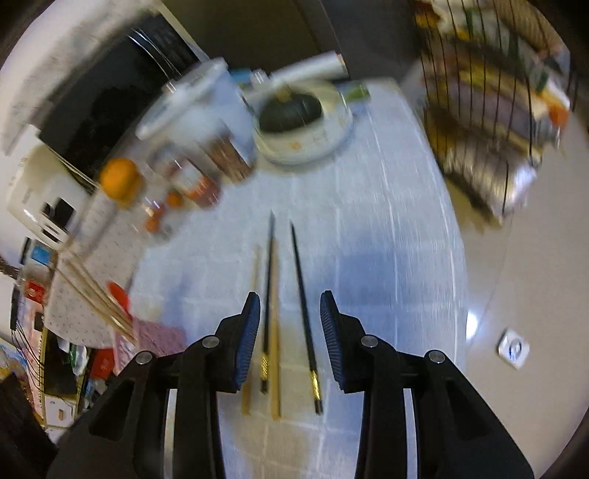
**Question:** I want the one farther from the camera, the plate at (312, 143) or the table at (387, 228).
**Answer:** plate

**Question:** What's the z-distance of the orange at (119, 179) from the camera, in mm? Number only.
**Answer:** 308

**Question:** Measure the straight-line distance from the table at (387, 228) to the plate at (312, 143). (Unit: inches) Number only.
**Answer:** 6.1

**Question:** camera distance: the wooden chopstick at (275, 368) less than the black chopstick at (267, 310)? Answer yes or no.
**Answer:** Yes.

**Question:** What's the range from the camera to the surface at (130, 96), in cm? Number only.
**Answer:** 37.1

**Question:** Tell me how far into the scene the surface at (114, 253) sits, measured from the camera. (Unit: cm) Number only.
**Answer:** 55.3

